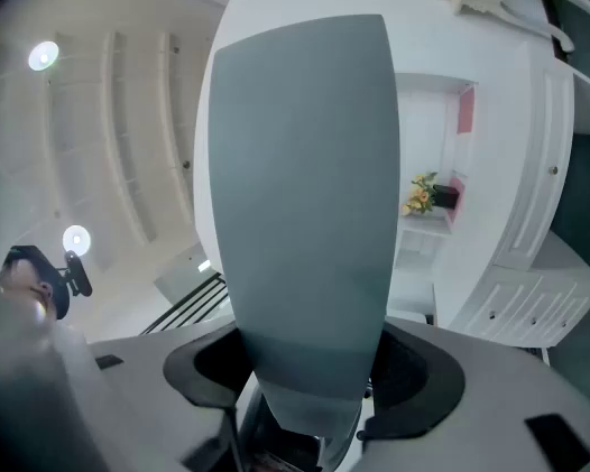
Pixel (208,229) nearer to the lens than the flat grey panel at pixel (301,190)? no
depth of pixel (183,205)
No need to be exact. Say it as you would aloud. thirteen feet
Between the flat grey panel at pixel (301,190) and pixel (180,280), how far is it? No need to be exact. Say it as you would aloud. seventeen feet
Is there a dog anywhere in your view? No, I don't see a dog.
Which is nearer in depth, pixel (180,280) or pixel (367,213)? pixel (367,213)
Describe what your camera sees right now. A flat grey panel fills the middle of the view, with black gripper parts on either side of its lower end. Behind it is a pale room with round ceiling lights, white cabinetry and a flower arrangement on a shelf. Part of a person wearing something dark on their head is visible at the left edge.
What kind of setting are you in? Indoors, in a room with white cabinets
